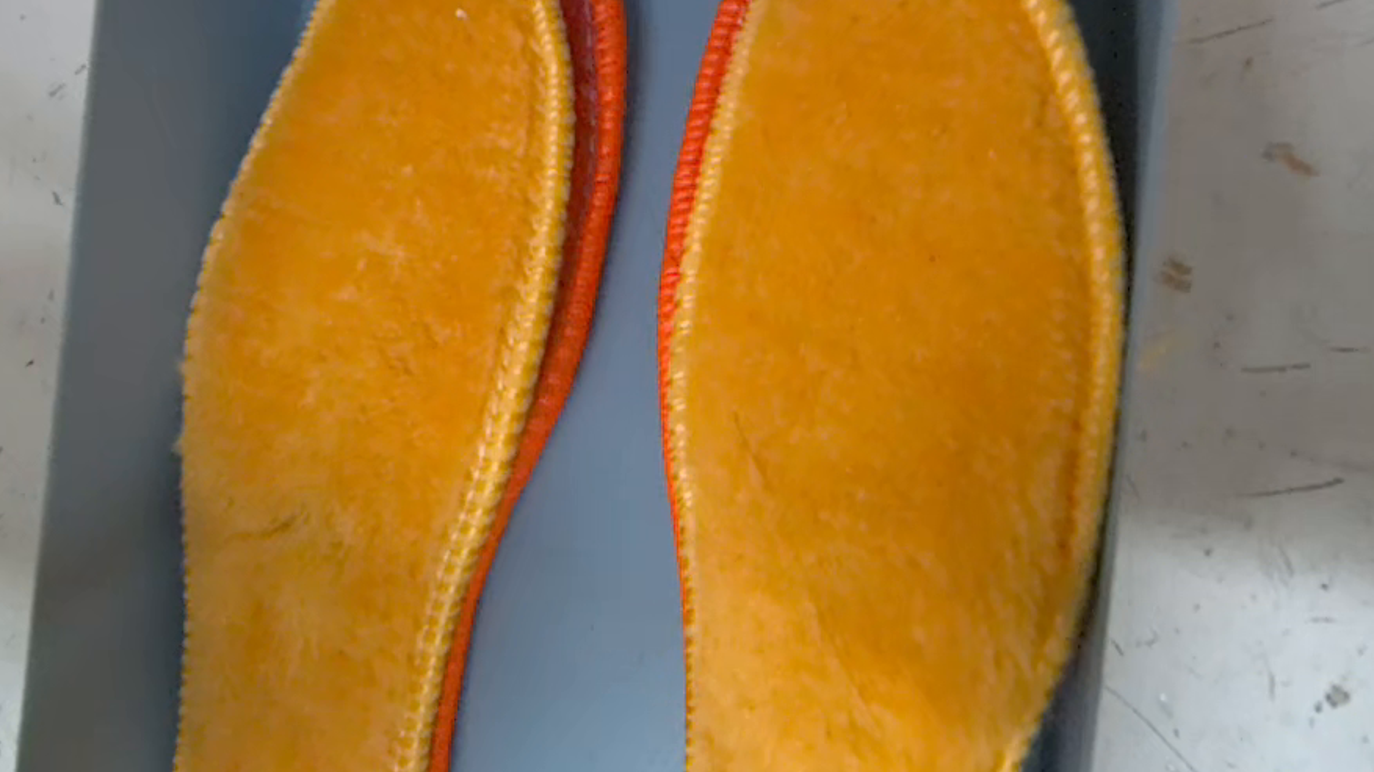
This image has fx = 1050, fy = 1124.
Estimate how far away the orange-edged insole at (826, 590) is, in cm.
16.2
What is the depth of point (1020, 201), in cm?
15.4
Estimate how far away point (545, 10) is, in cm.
18.7
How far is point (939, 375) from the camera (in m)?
0.16
